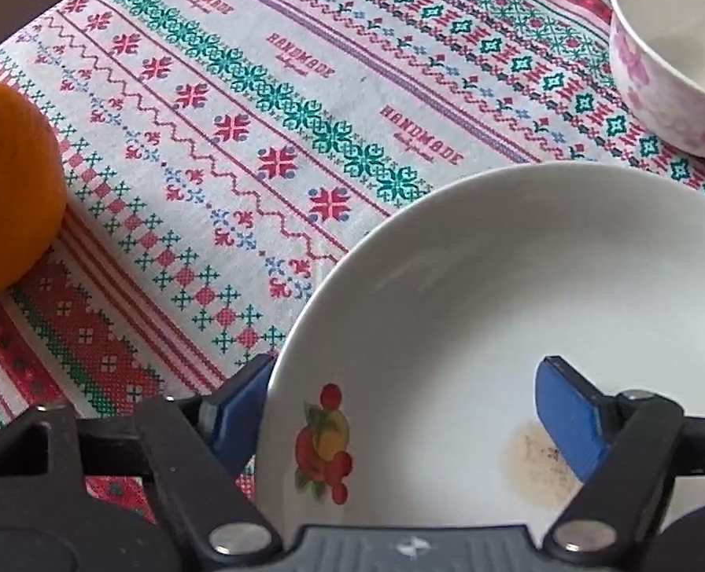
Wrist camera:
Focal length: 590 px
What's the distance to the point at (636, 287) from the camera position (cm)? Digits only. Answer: 16.3
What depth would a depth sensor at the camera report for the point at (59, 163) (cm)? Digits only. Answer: 19.5
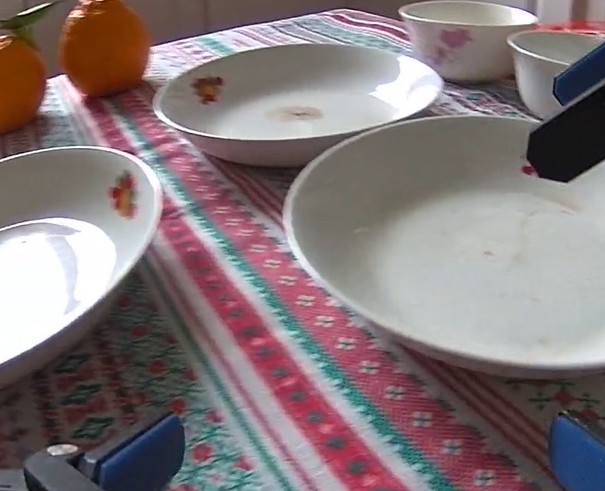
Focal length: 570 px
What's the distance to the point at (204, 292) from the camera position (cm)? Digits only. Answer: 23.6
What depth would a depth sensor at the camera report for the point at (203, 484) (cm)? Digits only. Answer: 15.9
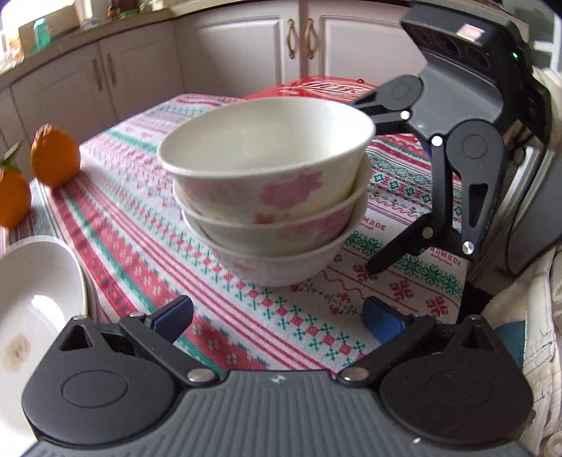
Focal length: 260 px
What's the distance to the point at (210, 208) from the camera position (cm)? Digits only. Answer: 10.5
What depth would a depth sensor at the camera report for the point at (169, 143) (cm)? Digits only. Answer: 12.8
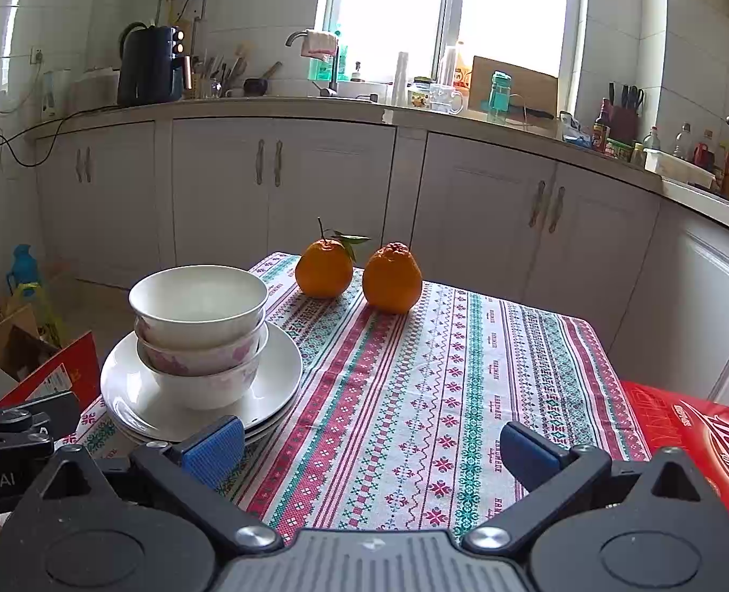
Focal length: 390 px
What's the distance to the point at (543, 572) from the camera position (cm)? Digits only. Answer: 4.0
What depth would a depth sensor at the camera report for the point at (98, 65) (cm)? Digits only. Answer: 138.8
